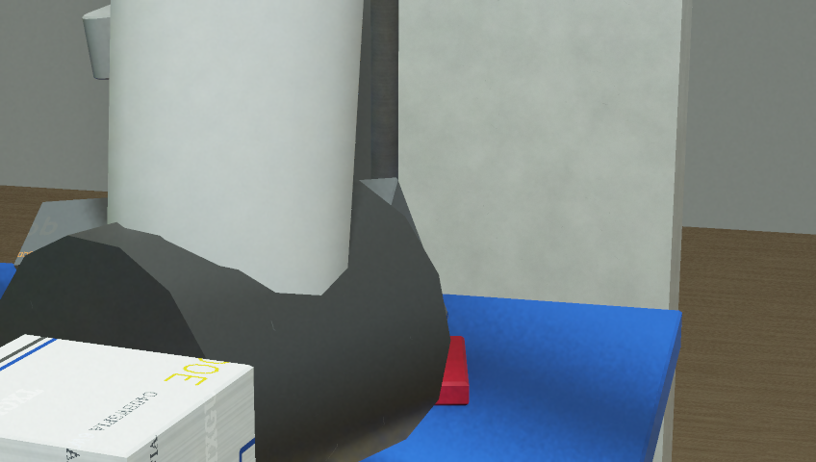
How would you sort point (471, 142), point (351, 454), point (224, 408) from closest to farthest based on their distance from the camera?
point (224, 408) → point (351, 454) → point (471, 142)

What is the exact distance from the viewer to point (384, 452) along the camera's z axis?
3.190 ft

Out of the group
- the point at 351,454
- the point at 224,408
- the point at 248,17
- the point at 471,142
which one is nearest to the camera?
the point at 224,408

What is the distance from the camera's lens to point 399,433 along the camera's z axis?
62.2 cm

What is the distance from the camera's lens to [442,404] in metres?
1.041

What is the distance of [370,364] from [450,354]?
507 mm

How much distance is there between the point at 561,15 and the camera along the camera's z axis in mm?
1962

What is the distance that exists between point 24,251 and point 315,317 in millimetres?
289

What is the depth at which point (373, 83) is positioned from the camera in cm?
102.9

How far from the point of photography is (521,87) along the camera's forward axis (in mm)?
1992

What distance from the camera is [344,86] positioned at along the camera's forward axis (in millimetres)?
554

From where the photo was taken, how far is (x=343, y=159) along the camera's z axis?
0.564m

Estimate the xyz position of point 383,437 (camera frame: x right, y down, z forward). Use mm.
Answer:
(-8, 71, 611)

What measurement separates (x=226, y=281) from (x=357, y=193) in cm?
8.5

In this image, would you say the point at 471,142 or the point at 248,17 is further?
the point at 471,142

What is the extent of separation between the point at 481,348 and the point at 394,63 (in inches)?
8.43

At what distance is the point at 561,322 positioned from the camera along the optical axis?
3.913ft

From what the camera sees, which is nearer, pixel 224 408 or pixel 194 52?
pixel 224 408

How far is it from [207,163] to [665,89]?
4.805ft

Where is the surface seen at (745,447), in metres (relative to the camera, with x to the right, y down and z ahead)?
(0.653, 0.418, 3.456)

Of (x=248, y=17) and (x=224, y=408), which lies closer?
(x=224, y=408)

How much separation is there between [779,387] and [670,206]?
74.47 inches

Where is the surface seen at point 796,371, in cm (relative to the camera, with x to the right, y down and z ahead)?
(84.4, 30.4, 387.9)
